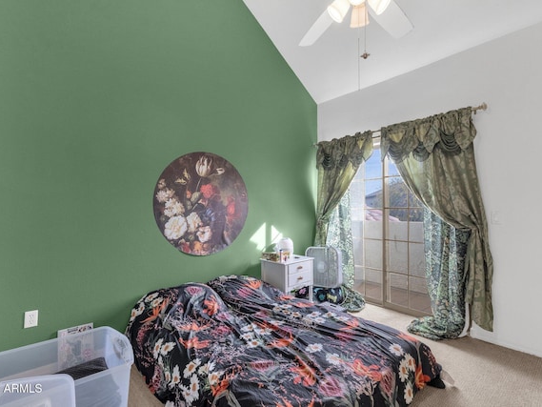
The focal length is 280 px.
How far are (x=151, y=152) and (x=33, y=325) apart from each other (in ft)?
5.17

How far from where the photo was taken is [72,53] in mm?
2214

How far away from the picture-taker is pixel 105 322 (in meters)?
2.32

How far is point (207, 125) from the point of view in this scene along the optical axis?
2941 millimetres

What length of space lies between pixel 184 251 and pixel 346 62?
2874mm

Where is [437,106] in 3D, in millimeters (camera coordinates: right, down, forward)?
(1757, -1023, 2878)

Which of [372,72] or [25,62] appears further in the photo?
[372,72]

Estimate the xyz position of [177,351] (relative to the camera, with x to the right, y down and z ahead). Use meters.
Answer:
(-0.60, 0.95, 1.80)

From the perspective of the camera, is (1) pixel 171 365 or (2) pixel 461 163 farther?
(2) pixel 461 163

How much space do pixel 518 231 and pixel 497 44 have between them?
1718 mm

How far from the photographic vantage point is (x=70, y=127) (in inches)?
86.4

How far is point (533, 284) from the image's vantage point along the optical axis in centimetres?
232

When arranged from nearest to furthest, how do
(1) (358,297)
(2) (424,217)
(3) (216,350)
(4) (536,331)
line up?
1. (3) (216,350)
2. (4) (536,331)
3. (2) (424,217)
4. (1) (358,297)

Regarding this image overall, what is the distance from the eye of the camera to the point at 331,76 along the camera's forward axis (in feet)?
11.9

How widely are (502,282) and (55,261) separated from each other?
148 inches

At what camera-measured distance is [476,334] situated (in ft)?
8.62

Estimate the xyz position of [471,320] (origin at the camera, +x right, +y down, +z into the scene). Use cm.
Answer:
(194, 114, 265)

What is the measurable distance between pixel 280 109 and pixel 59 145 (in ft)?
7.88

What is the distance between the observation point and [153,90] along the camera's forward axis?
2.61m

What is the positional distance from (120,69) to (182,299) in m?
2.04

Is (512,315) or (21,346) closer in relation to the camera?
(21,346)

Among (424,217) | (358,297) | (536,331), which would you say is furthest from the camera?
(358,297)

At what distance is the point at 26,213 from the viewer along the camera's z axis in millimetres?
2022
